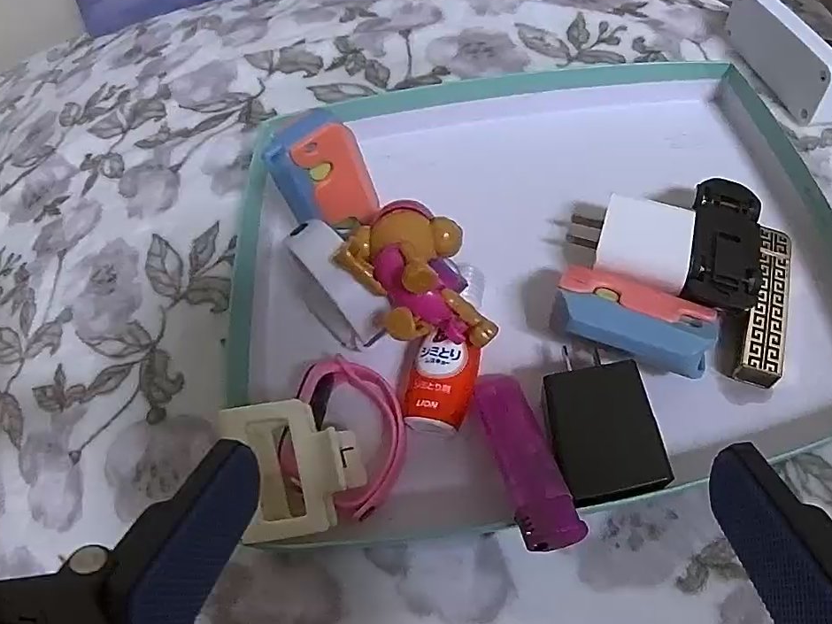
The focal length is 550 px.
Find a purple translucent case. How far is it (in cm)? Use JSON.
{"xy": [546, 513], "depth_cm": 16.3}
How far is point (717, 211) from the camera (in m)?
0.242
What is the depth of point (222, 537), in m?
0.085
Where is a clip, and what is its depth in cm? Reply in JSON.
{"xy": [329, 466], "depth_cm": 18.5}
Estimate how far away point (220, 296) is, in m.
0.266
